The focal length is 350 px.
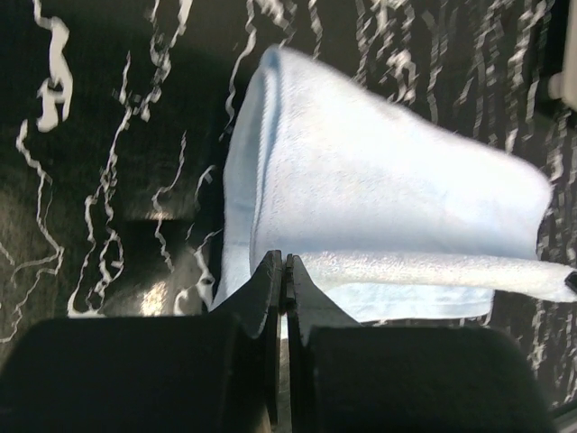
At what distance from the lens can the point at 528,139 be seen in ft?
1.372

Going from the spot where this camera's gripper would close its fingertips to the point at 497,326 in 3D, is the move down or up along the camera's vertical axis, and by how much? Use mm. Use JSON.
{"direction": "down", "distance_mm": 106}

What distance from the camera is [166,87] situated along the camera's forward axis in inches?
7.76

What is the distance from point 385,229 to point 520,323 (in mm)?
338

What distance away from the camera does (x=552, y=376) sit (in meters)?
0.506

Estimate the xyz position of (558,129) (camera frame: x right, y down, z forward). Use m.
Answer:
(0.352, -0.119, 0.456)

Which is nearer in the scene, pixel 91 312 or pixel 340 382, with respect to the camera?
pixel 340 382

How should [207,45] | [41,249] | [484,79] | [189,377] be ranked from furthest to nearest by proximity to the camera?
[484,79], [207,45], [41,249], [189,377]

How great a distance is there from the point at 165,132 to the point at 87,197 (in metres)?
0.054

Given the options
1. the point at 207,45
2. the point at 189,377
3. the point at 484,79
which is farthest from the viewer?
the point at 484,79

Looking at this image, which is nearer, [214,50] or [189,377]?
[189,377]

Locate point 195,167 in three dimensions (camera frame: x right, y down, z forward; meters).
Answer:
(-0.056, -0.031, 0.209)

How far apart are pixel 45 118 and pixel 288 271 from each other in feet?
0.476

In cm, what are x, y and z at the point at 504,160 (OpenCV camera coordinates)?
(19.3, -5.4, 31.2)

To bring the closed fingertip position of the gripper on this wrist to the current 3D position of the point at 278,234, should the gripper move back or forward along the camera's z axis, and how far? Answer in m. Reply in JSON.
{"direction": "forward", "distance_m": 0.033}

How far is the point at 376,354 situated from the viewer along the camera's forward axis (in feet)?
0.106

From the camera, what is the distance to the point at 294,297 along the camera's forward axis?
9.5 cm

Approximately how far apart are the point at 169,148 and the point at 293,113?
0.243 feet

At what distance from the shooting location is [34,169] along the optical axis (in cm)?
16.8

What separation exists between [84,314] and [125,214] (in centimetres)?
5.7

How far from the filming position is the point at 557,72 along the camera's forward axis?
0.441m

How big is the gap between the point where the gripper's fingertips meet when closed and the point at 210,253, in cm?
8.4

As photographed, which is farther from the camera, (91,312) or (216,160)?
(216,160)

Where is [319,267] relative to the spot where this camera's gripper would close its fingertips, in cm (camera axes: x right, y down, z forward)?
(1.7, 0.4, 2.6)

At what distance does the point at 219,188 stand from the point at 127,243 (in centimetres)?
6.2

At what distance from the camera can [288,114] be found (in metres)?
0.185

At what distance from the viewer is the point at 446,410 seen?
0.096ft
